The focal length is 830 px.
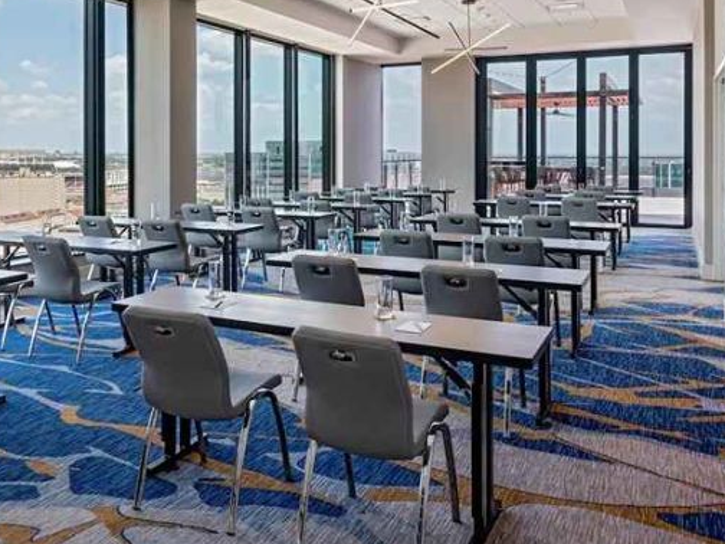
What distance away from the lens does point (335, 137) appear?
15.5 m

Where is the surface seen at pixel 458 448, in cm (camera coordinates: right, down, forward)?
(46, 85, 402)

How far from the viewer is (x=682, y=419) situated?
179 inches

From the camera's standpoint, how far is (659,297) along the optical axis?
8.37 metres

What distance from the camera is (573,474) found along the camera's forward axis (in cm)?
375

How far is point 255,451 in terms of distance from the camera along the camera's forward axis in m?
3.92

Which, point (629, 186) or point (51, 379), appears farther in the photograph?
point (629, 186)

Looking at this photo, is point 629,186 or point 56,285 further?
point 629,186

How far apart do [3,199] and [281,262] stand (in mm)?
4494

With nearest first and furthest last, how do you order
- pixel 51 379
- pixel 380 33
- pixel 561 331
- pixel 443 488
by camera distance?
pixel 443 488 → pixel 51 379 → pixel 561 331 → pixel 380 33

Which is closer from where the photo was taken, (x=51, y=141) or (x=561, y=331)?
(x=561, y=331)

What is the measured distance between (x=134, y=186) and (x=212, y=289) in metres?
6.75

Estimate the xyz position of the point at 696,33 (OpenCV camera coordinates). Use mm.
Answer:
(4696, -3356, 11984)

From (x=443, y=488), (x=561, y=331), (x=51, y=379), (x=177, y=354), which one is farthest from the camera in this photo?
(x=561, y=331)

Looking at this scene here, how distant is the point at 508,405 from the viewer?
4264 millimetres

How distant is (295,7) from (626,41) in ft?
20.6

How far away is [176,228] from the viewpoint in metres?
7.24

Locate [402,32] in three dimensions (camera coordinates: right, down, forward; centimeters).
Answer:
(70, -430, 1491)

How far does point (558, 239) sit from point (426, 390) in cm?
236

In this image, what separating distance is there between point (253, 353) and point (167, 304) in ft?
7.40

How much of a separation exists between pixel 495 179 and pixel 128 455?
13.6 meters

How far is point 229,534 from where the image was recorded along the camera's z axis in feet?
10.0

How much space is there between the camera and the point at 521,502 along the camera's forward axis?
11.2 feet
